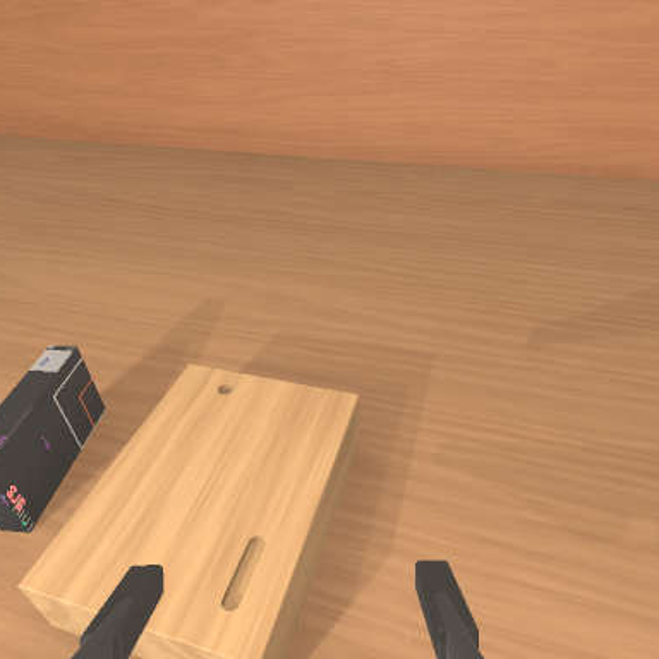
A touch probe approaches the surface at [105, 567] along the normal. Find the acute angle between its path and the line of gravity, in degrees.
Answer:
0
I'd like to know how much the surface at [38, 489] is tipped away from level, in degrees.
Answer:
90
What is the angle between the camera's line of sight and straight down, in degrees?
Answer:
52
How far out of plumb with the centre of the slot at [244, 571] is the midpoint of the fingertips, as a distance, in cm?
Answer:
5
